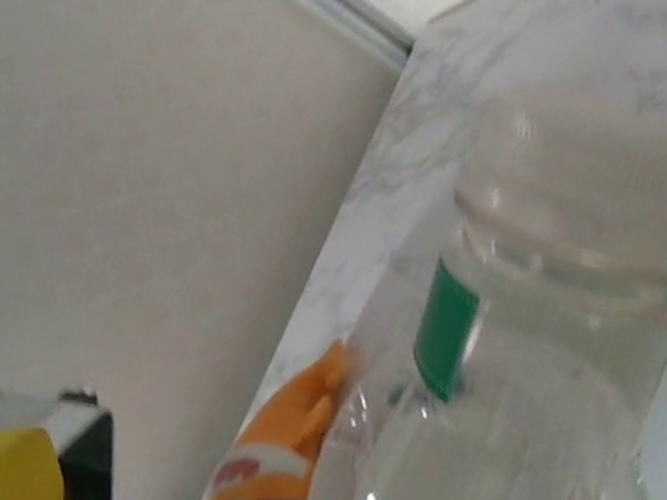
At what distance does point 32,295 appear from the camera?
2.387 ft

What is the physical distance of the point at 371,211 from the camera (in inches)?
28.41

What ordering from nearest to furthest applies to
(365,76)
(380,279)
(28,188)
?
(380,279), (28,188), (365,76)

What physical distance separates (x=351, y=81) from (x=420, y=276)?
0.411m

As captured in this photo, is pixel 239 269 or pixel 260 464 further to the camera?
pixel 239 269

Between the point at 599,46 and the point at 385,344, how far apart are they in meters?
0.290

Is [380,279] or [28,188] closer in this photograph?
[380,279]

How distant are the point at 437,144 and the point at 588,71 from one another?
0.188m

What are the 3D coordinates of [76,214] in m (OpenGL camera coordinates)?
(-0.268, 0.038, -0.748)

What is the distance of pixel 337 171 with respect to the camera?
887 mm

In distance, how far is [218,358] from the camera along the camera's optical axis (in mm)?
807

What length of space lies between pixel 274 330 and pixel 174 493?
204mm

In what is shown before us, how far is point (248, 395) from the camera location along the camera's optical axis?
0.820 m

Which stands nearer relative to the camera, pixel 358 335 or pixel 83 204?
pixel 358 335

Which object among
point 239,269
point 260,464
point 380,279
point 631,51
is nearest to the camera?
point 631,51

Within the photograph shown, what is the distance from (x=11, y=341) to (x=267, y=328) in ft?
0.877

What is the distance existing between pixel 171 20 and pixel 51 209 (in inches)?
9.99

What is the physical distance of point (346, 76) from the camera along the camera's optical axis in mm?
900

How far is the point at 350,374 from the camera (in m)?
0.593

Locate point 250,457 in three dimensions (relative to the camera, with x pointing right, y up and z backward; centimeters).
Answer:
(-5.9, -15.0, -52.0)

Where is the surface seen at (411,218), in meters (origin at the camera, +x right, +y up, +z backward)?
(0.073, 0.030, -0.637)

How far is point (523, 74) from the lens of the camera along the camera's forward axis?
583 mm

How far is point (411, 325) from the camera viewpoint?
0.552 meters
